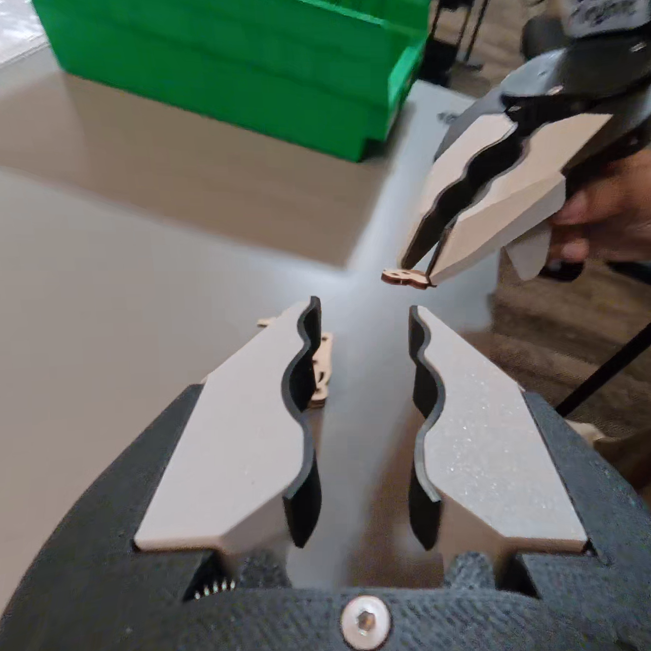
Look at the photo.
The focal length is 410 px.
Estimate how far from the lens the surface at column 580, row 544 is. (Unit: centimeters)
5.7 centimeters
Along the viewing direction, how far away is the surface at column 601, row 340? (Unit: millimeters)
1271 millimeters
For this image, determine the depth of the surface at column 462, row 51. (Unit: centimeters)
277.7 centimeters
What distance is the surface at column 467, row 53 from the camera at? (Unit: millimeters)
2684 millimeters
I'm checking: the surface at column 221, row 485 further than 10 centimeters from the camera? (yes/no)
No
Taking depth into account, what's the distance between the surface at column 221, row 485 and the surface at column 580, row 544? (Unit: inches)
2.3 inches
